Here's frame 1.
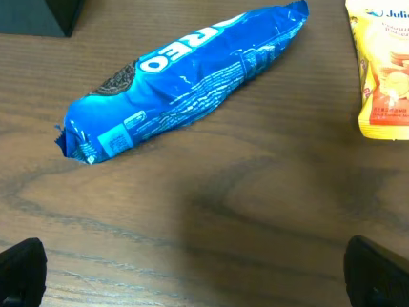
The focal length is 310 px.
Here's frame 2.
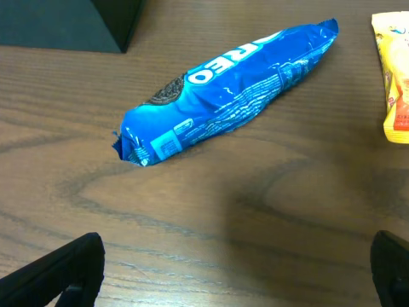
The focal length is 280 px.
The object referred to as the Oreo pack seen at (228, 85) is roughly 17.4 cm long.
